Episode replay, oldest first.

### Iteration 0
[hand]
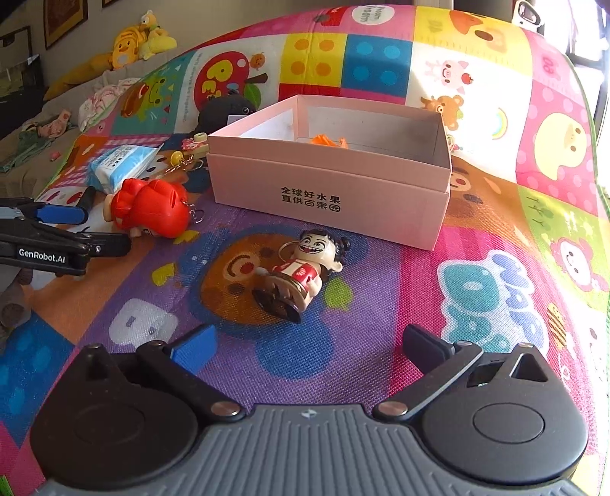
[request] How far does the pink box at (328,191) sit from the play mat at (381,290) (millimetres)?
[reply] About 82 mm
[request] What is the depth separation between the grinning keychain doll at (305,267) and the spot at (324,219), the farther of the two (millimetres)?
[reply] About 62 mm
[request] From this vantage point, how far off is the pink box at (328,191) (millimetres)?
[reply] About 207 mm
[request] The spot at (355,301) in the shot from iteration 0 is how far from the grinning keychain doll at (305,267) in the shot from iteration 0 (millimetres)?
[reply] About 40 mm
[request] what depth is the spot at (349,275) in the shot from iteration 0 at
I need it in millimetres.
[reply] About 193 mm

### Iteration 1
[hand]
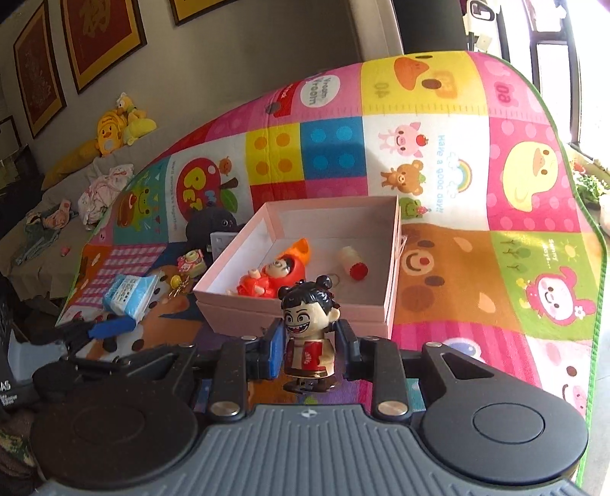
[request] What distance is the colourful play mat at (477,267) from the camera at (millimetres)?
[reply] About 341 mm
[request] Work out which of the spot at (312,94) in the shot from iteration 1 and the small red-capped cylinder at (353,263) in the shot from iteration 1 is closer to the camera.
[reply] The small red-capped cylinder at (353,263) in the shot from iteration 1
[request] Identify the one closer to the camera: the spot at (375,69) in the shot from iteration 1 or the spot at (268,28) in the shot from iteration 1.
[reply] The spot at (375,69) in the shot from iteration 1

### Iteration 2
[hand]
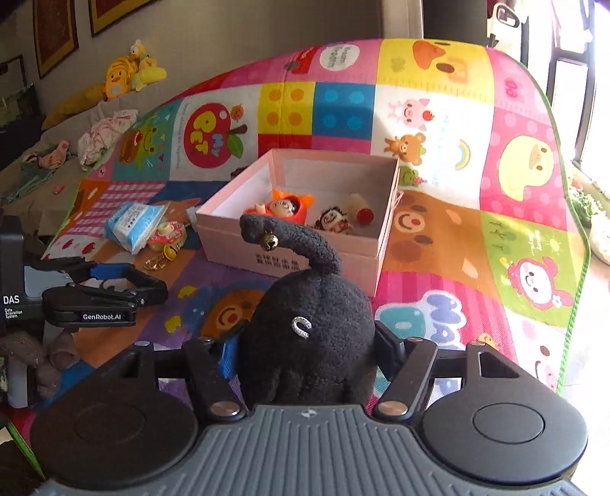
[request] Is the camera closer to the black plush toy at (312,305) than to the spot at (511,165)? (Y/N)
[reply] Y
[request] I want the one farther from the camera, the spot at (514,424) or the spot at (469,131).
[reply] The spot at (469,131)
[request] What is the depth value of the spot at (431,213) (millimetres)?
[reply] About 383 mm
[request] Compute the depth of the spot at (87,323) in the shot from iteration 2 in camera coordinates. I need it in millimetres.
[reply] About 174 mm

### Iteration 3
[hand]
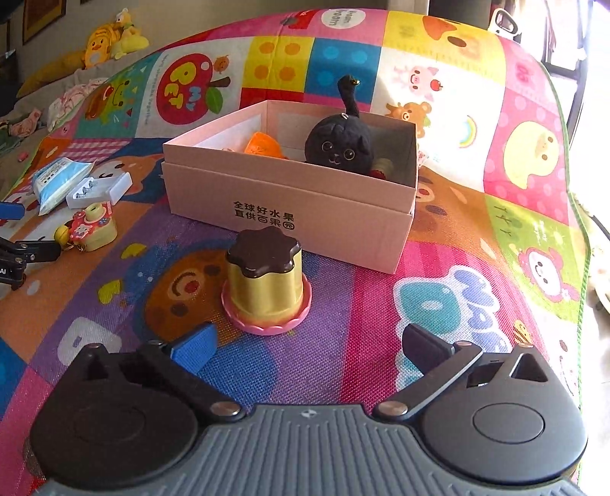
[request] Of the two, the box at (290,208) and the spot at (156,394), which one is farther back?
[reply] The box at (290,208)
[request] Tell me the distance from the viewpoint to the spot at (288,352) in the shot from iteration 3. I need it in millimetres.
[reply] About 151 mm

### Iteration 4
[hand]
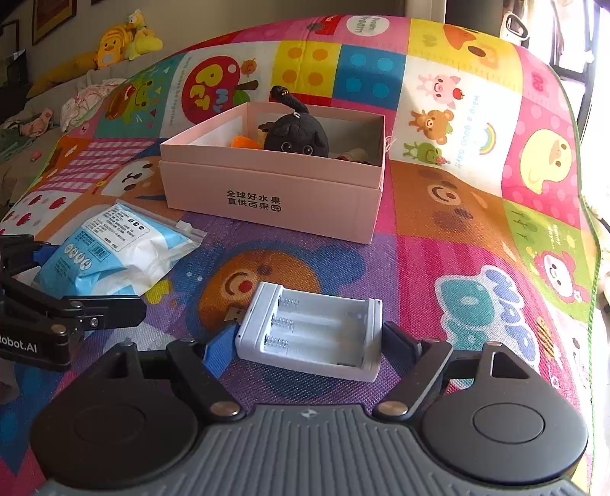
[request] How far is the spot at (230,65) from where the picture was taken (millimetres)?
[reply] About 387 mm
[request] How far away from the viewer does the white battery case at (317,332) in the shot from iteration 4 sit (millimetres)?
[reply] About 139 mm
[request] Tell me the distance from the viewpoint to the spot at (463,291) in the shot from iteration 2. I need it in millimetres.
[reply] About 276 mm
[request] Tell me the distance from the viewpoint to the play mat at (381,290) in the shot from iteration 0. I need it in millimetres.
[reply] About 182 mm
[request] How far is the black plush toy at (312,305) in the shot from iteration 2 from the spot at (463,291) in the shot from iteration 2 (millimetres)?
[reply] About 240 mm
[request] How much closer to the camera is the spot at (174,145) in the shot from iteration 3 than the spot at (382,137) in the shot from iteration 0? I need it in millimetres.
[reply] 149 mm
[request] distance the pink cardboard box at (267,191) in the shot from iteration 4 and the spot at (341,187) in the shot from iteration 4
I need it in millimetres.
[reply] About 59 mm
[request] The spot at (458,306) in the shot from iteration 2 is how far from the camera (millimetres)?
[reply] About 258 mm
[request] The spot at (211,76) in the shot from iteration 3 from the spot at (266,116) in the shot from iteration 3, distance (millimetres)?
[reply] About 149 mm
